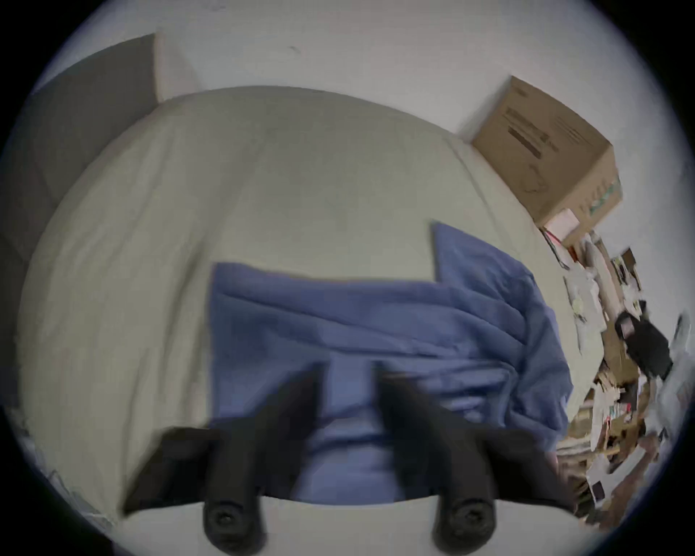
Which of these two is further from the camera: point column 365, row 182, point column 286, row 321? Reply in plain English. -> Point column 365, row 182 is the more distant one.
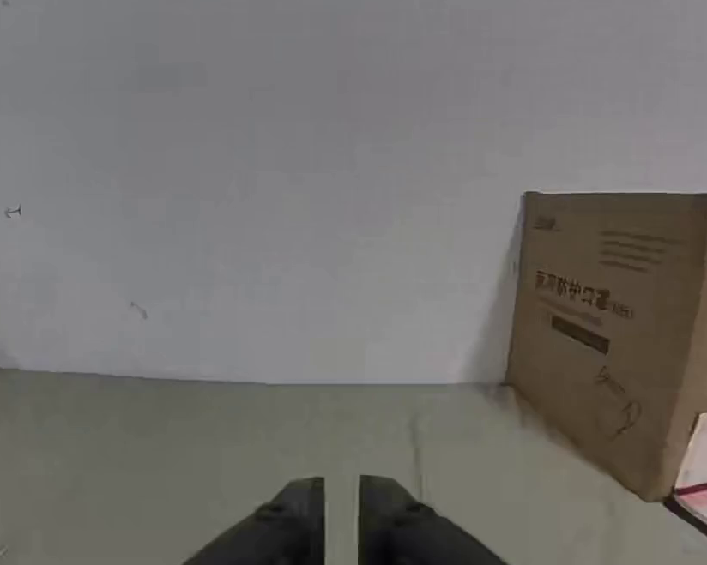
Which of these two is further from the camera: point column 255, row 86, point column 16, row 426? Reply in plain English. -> Point column 255, row 86 is the more distant one.
